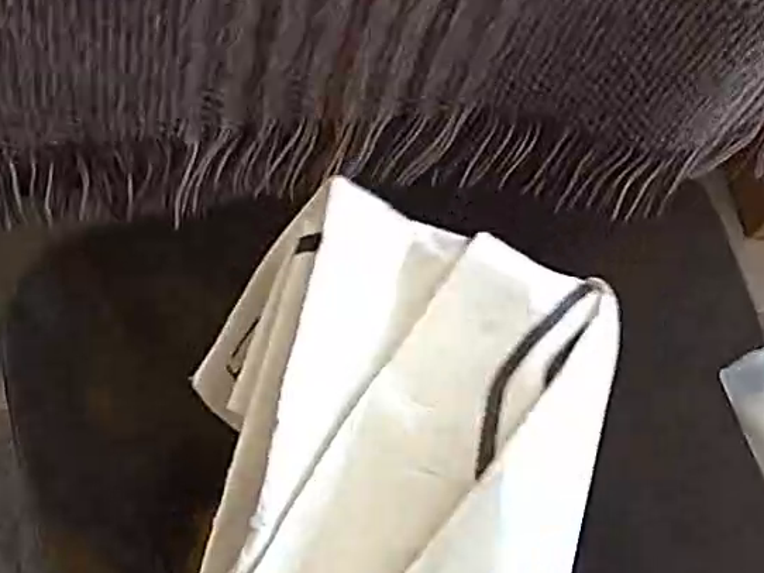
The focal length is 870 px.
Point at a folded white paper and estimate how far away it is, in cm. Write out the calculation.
Pixel: (417, 498)
Opposite edges: (238, 436), (580, 522)
Span in the image = sqrt((580 - 238)**2 + (522 - 436)**2) = 353 px
Actual span ~ 3.7 cm
Depth = focal length * actual span / span in the image = 870 * 3.7 / 353 = 9.1 cm
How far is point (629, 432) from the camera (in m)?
0.212
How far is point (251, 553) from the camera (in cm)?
8.4
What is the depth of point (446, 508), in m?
0.090
